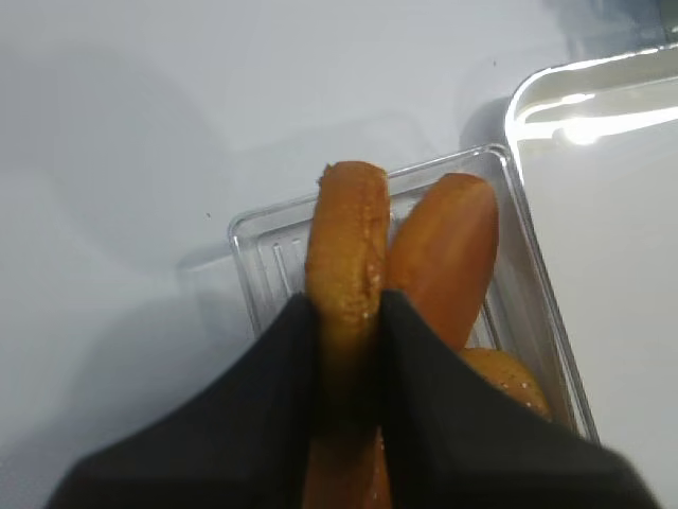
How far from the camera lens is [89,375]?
274 millimetres

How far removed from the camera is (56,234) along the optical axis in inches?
10.89

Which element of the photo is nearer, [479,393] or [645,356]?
[479,393]

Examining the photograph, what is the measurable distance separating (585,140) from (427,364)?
248 millimetres

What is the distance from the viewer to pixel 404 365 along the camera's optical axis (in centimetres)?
8.4

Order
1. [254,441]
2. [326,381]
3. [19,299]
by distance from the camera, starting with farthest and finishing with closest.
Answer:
[19,299] > [326,381] > [254,441]

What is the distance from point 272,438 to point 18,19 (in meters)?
0.307

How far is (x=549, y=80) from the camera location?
270 mm

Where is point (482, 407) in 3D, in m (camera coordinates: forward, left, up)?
(0.070, -0.019, -0.024)

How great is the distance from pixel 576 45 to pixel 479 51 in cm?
5.6

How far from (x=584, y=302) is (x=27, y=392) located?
0.982 feet

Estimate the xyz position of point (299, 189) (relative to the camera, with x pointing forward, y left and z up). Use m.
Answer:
(0.282, 0.022, 0.022)

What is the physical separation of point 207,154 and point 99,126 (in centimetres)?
5.9

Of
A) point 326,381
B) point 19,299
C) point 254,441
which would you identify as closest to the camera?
point 254,441

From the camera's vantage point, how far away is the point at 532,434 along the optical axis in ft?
0.203

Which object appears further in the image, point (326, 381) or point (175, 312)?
point (175, 312)

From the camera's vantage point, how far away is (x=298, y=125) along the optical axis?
284mm

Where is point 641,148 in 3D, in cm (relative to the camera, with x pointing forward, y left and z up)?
(29.0, -16.7, 4.5)

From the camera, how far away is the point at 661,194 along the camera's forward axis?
289 millimetres

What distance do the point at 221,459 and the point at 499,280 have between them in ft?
0.804

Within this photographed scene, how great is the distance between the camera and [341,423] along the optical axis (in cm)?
10.8

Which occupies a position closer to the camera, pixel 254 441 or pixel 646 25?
pixel 254 441

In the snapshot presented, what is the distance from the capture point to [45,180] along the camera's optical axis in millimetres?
277
